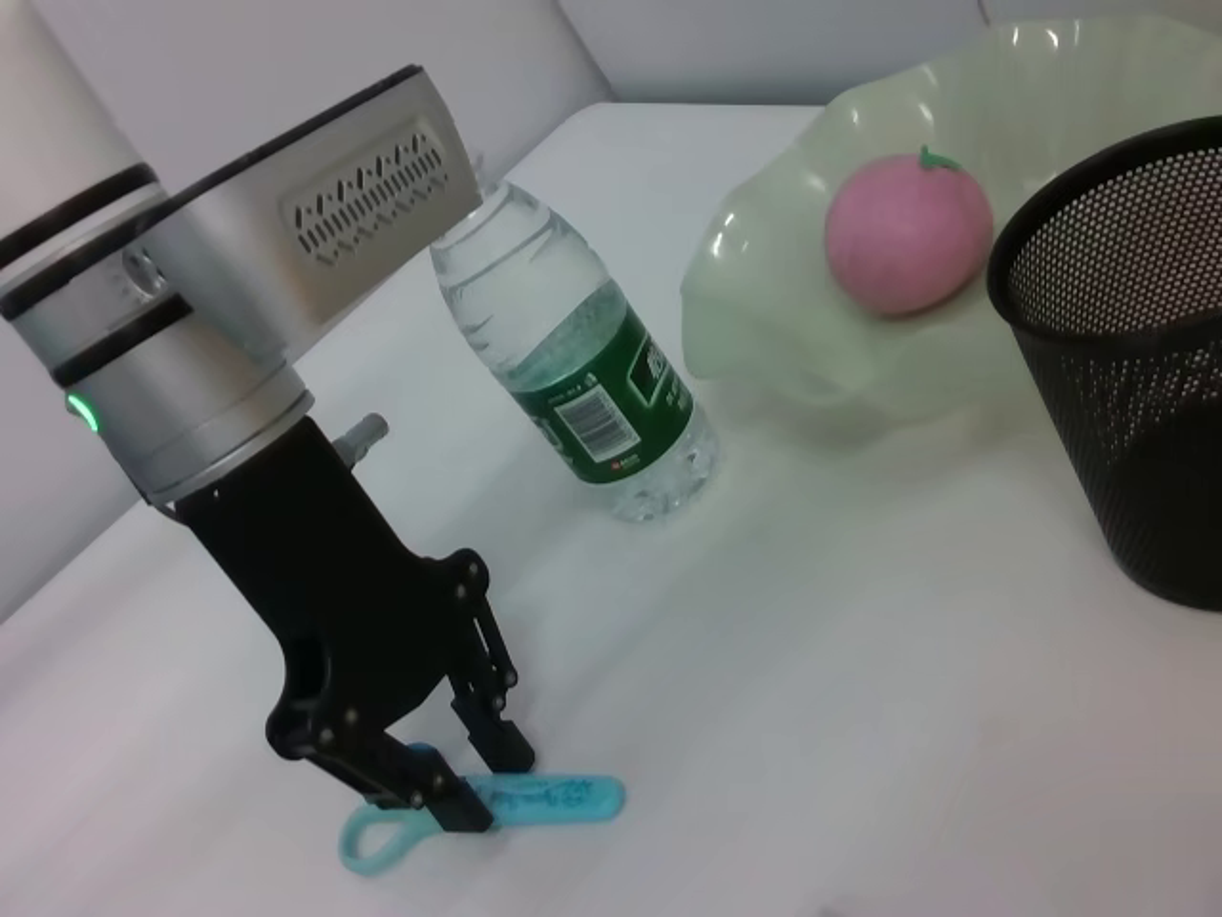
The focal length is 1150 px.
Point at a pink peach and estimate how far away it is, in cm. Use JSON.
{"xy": [911, 234], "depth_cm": 44.5}
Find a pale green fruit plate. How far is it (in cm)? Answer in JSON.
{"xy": [764, 325], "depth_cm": 49.0}
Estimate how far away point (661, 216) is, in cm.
68.5
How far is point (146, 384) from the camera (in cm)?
30.4
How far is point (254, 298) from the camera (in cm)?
28.4
